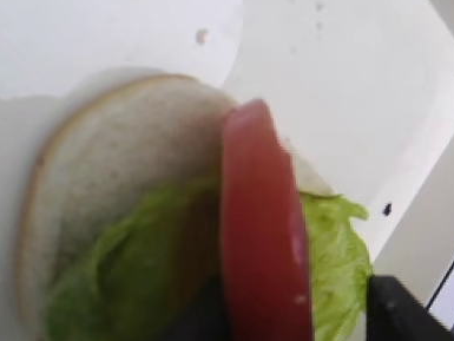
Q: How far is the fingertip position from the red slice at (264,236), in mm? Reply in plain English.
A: The gap between the jaw tips and the red slice at (264,236) is about 32 mm.
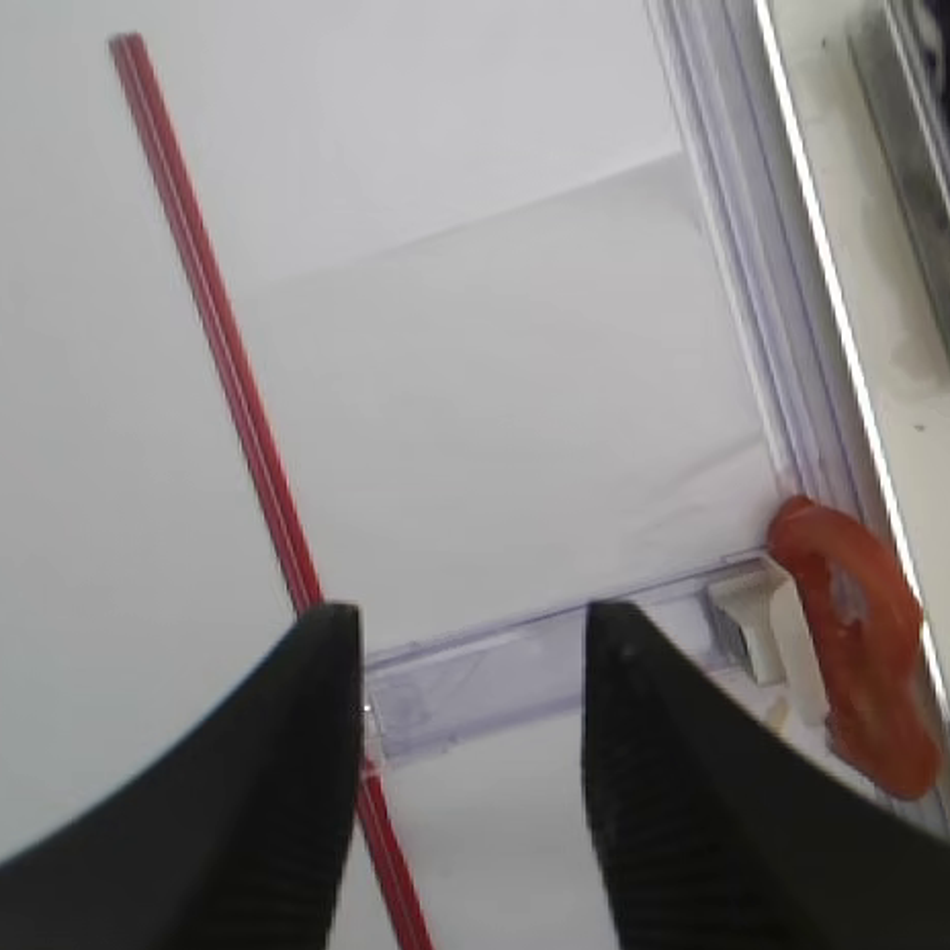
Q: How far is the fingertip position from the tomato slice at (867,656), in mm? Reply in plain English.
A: The gap between the jaw tips and the tomato slice at (867,656) is about 209 mm.
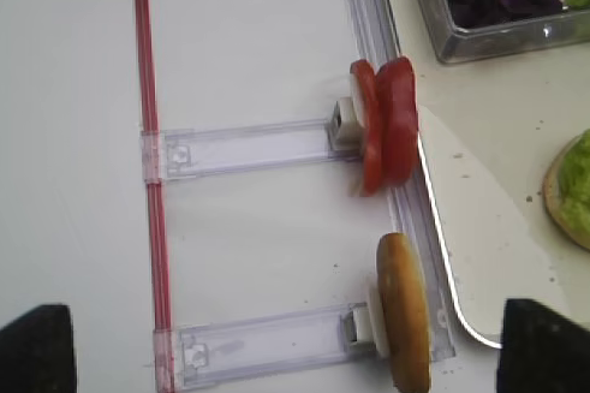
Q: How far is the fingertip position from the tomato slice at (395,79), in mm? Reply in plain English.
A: The gap between the jaw tips and the tomato slice at (395,79) is about 276 mm.
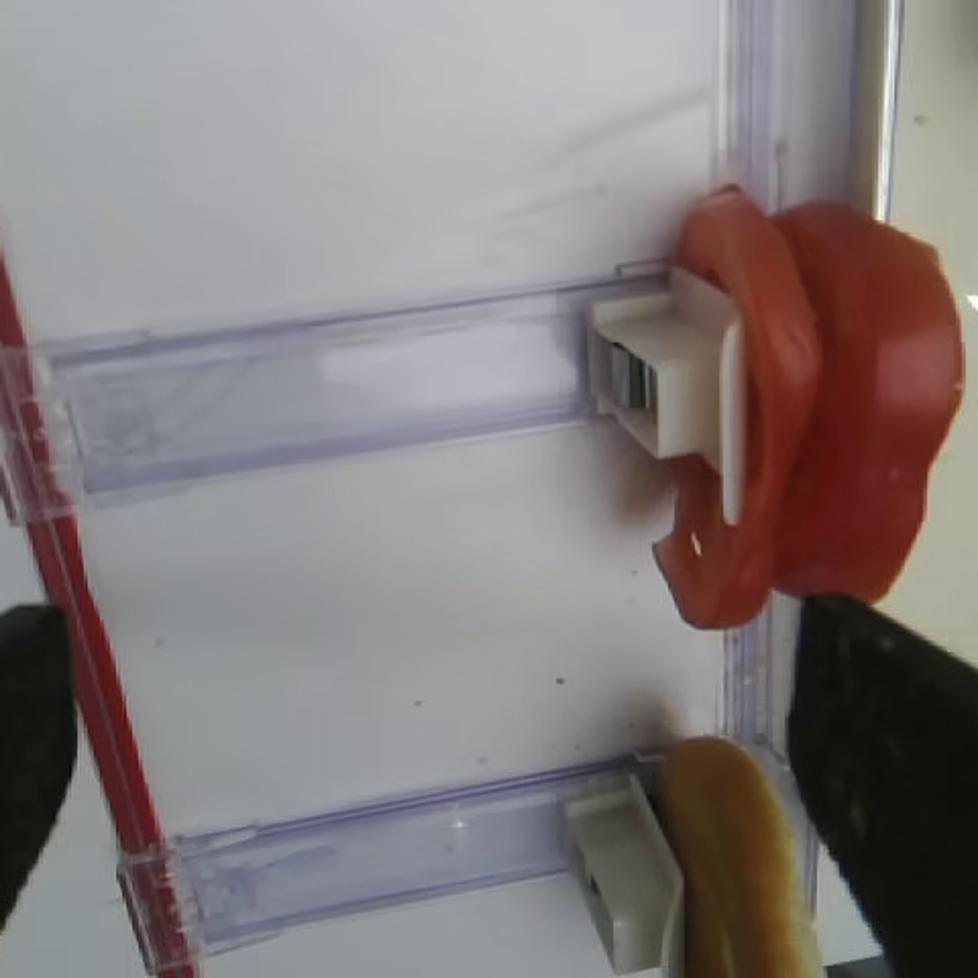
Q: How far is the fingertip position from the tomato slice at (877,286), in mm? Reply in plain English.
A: The gap between the jaw tips and the tomato slice at (877,286) is about 110 mm.
